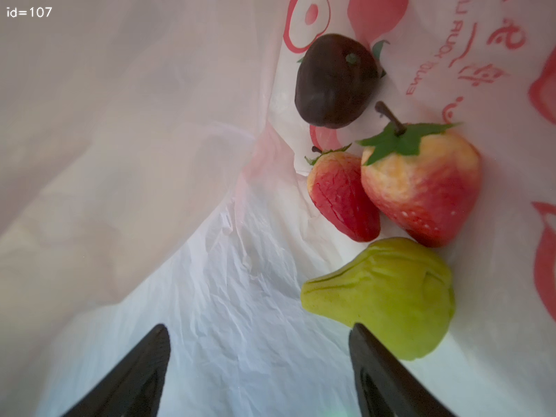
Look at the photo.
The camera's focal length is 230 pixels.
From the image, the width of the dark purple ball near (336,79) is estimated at 60 millimeters.
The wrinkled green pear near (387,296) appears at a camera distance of 120 millimeters.
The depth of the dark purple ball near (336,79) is 167 millimeters.
